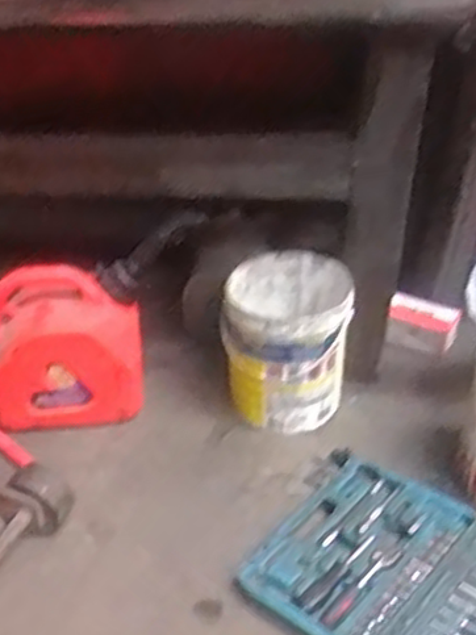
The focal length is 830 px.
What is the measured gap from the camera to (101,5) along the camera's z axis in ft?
3.210

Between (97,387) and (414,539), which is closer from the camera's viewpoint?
(414,539)

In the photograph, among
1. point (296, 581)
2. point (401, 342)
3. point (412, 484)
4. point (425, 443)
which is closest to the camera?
point (296, 581)

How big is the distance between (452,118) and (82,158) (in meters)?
0.539

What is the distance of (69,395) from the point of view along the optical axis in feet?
3.996

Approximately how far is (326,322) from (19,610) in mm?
550

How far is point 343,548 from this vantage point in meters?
1.039

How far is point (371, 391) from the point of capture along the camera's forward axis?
1.370 m

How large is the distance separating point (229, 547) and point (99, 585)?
0.180m

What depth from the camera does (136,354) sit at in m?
1.207

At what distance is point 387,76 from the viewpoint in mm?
1063

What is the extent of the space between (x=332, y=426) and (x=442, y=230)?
0.373m

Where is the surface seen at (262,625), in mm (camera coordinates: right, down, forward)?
(31, 371, 962)

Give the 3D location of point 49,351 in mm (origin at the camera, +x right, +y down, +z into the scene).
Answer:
(-274, 50, 1182)

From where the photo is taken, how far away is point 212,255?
1.375 meters

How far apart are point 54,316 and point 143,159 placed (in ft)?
0.822

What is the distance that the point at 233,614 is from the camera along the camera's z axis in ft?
3.203

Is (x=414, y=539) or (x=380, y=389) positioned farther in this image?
(x=380, y=389)

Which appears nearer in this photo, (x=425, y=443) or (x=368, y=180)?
(x=368, y=180)

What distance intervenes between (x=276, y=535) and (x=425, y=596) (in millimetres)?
198

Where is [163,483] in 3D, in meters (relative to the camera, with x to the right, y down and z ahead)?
(-0.107, 0.242, 1.177)

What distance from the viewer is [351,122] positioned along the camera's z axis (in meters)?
1.130

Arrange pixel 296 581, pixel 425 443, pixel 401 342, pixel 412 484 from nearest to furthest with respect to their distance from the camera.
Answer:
1. pixel 296 581
2. pixel 412 484
3. pixel 425 443
4. pixel 401 342
